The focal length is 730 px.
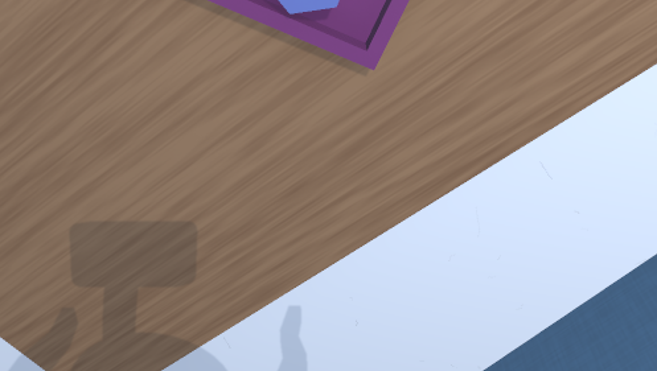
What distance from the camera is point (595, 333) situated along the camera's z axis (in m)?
0.730

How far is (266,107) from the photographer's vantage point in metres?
0.396

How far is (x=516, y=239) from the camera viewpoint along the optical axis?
44.2cm

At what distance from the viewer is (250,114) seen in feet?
1.304

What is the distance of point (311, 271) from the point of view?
0.451 metres

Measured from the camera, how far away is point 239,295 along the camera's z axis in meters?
0.459

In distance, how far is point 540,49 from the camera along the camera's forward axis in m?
0.382

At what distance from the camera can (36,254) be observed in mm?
441

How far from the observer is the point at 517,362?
2.575ft
